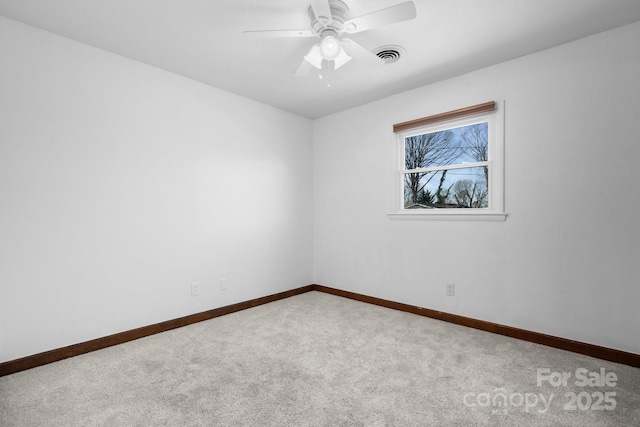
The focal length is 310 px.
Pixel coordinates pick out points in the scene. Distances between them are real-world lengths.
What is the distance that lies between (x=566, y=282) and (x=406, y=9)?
7.82 feet

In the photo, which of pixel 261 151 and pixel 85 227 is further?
pixel 261 151

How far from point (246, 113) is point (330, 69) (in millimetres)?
1577

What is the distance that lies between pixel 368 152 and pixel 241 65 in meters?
1.76

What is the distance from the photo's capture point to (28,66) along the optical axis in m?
2.24

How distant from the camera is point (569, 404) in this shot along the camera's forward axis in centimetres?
177

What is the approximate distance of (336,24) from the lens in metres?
2.07

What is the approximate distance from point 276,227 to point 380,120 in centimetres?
184

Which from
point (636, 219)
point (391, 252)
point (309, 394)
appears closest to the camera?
point (309, 394)

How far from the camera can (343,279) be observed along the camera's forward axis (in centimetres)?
412

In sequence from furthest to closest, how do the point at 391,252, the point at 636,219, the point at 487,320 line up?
the point at 391,252, the point at 487,320, the point at 636,219

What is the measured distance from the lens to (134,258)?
2.76 metres

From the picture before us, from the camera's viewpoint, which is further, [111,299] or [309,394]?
[111,299]

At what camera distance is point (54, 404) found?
5.84 ft

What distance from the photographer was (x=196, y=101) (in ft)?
10.5

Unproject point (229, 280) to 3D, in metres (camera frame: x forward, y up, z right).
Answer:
(3.48, -0.75, -1.01)

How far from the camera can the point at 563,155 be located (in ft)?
8.23

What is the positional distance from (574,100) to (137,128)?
365 centimetres

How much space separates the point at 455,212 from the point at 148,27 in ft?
10.1

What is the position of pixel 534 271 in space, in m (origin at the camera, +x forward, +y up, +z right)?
(2.65, -0.49, 1.82)

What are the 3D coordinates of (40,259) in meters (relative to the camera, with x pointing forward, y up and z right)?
(2.28, -0.34, -2.04)

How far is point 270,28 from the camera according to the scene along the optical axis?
230 cm

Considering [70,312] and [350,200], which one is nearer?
[70,312]
